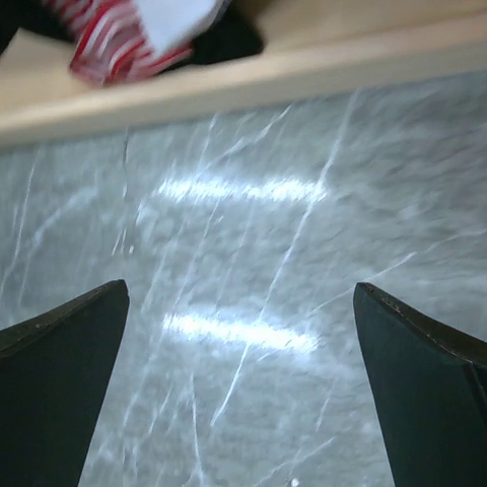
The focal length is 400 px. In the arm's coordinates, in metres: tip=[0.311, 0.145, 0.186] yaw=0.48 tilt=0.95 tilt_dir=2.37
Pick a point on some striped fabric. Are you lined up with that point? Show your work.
Striped fabric: at (115, 51)
Spot straight below the gripper: (334, 267)
Offset right in the picture ≈ -0.165 m
Offset up in the picture ≈ 0.173 m
Picture right, in the arm's axes = (cos(yaw), sin(yaw)) = (cos(0.48), sin(0.48)) = (0.887, 0.462)
Picture up, in the arm's axes = (-sin(yaw), cos(yaw)) = (-0.462, 0.887)
Move = offset right · picture right + offset up · picture up = -0.165 · (0.887, 0.462) + 0.173 · (-0.462, 0.887) = (-0.226, 0.077) m
New position = tip + move = (0.311, 0.145) + (-0.226, 0.077) = (0.085, 0.222) m
Distance to move = √((-0.226)² + 0.077²) = 0.239 m
Lined up (within 0.02 m)? 0.239 ≥ 0.02, so no
